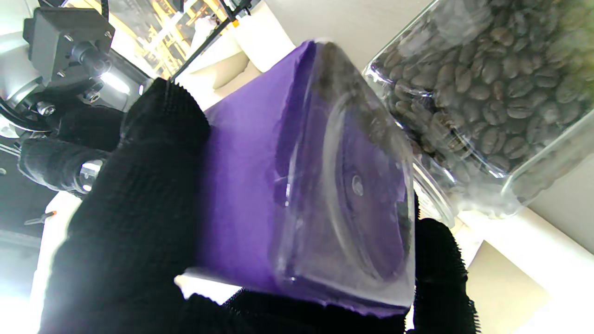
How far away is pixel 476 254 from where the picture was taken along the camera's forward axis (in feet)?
1.15

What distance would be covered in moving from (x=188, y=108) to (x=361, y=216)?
5.7cm

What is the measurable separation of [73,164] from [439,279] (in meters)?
0.21

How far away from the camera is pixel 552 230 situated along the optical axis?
32.5cm

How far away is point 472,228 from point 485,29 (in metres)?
0.35

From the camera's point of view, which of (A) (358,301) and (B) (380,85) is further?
(B) (380,85)

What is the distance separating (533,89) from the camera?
3.98 inches

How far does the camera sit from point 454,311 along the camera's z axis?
10.2 cm

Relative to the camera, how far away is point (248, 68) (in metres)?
1.00

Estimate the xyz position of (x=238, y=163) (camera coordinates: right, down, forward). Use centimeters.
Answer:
(-1.3, -0.4, 6.5)

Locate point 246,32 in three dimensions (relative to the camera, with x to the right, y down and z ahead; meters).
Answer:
(-0.156, -0.517, 0.902)

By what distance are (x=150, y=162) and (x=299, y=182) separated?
35mm

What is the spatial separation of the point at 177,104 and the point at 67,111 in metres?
0.17

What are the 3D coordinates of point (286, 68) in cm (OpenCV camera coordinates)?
(-0.1, -2.9, 6.7)

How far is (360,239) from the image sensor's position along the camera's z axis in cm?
7.0

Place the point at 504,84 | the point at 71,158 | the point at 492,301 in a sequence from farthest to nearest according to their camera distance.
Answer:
1. the point at 492,301
2. the point at 71,158
3. the point at 504,84

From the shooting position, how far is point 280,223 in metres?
0.05

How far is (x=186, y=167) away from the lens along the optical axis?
0.215ft

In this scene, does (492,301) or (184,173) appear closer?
(184,173)

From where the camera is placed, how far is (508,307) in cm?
30.7

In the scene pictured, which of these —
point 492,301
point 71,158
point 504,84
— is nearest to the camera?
point 504,84

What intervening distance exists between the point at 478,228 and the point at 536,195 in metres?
0.28

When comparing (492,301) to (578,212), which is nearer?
(578,212)
